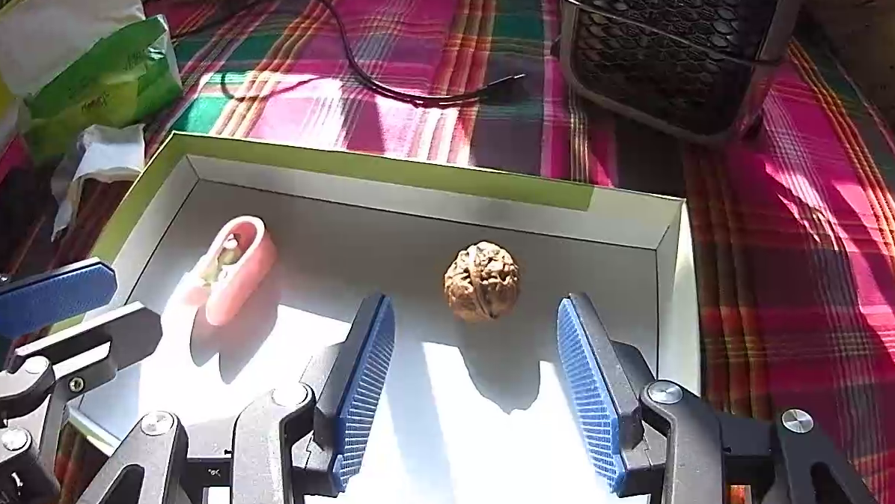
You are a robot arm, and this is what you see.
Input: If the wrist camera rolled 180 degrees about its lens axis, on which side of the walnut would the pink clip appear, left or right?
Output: Right.
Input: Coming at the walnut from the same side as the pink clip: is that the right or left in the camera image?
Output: Left.
